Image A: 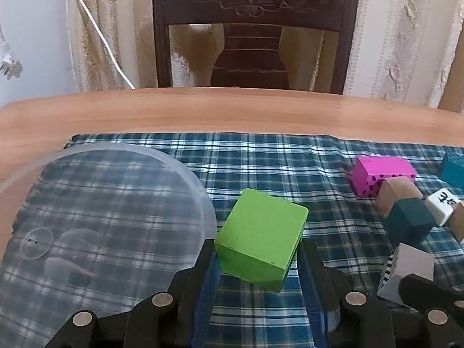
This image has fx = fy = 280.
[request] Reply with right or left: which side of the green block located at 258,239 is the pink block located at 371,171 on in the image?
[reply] Right
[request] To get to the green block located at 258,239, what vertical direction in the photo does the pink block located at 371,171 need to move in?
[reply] Down
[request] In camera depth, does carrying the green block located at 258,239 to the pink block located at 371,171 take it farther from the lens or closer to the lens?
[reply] Farther
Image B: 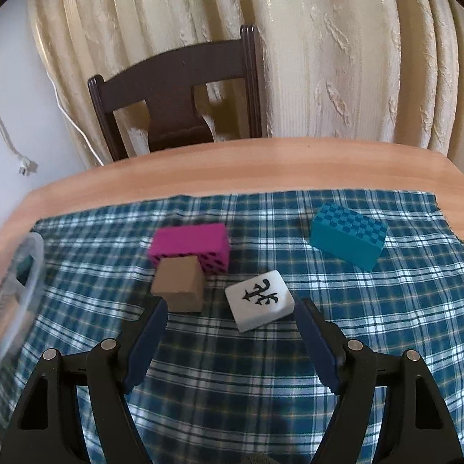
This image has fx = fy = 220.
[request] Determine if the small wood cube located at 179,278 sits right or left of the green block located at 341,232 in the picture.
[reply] Left
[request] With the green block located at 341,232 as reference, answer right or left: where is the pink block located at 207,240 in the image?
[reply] Left
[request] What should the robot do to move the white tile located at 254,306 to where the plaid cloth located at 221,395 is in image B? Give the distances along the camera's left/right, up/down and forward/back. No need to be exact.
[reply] Left: 2 cm, down: 5 cm and back: 2 cm
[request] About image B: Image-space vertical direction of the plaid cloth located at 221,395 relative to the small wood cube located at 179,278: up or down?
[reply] Down
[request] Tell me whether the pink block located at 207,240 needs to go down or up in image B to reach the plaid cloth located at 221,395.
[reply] Down
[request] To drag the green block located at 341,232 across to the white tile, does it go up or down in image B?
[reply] Down
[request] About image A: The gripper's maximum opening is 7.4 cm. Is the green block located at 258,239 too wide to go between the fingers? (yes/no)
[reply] No
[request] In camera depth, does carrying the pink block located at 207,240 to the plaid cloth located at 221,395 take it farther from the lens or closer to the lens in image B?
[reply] Closer
